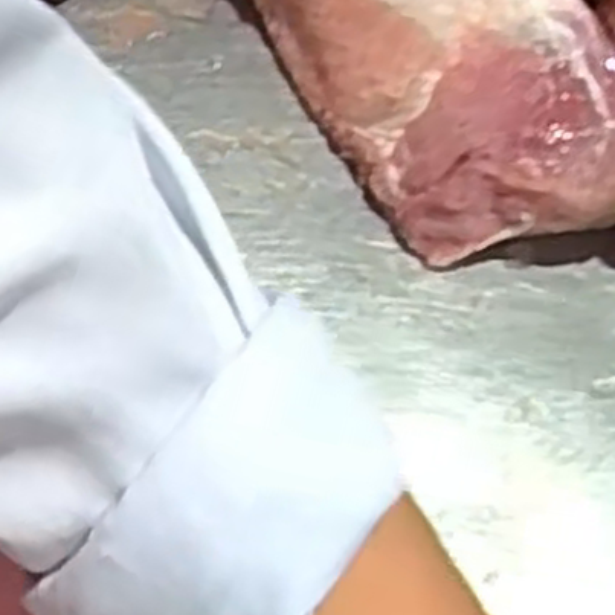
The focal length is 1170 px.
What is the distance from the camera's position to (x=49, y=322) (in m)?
0.287

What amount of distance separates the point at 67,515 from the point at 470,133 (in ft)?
1.197

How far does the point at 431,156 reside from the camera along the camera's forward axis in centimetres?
61.5

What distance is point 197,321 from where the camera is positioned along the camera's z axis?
0.290m

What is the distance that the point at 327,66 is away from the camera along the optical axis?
0.642m

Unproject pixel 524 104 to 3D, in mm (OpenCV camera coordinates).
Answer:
(110, -104, 609)

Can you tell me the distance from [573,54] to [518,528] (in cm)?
24.0

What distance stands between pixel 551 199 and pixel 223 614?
1.174 feet

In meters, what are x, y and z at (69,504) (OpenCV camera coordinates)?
(-0.061, 0.050, 0.302)

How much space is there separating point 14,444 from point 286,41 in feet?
1.422

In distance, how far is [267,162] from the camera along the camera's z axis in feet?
2.149

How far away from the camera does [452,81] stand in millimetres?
618

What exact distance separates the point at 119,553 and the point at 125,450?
0.084ft

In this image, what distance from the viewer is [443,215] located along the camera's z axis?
60.8 cm

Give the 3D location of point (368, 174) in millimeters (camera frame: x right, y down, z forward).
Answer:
(32, -72, 639)

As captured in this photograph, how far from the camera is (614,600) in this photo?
543 mm

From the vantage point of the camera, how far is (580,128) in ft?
1.985

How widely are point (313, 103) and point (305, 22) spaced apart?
0.151ft
